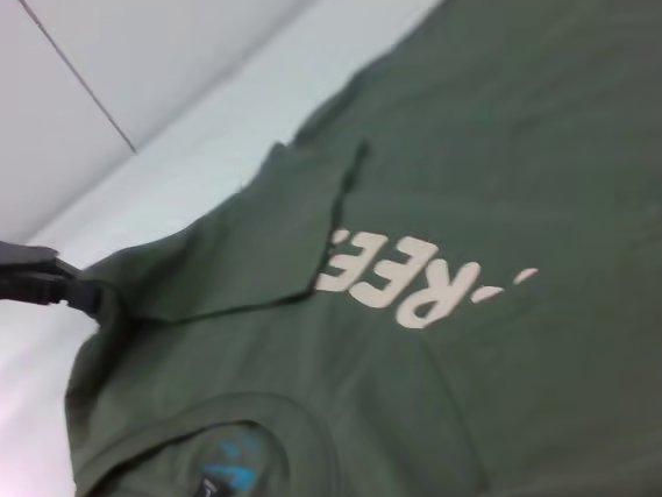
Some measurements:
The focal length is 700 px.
Query: Could you estimate how far the surface at (x=528, y=421) is from the camera? Answer in cm.
Result: 28.7 cm
Query: Find the depth of the surface at (x=37, y=309). Answer in cm.
Result: 65.7 cm
Query: What's the depth of the surface at (x=388, y=324) in this frame? Answer in cm.
Result: 38.0 cm
Query: For this image, is the surface at (x=147, y=274) less than 42 cm away from the camera?
Result: nope
Query: Could you work out the distance between the surface at (x=59, y=389) and the surface at (x=388, y=324)? Answer in cm.
Result: 27.4 cm
